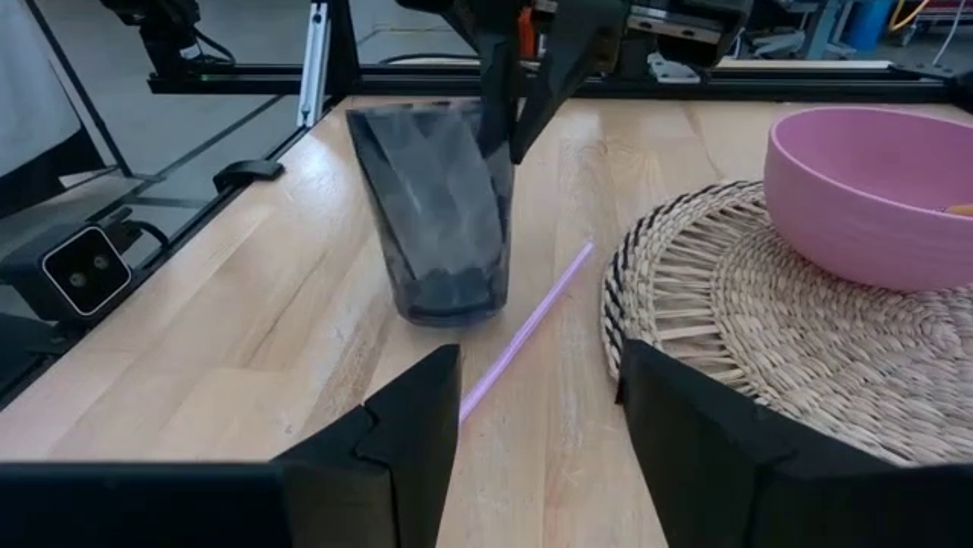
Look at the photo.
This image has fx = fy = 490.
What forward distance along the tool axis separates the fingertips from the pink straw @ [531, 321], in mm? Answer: 168 millimetres
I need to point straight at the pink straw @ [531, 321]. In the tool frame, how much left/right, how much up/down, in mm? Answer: 14 millimetres to the right, 72 millimetres down
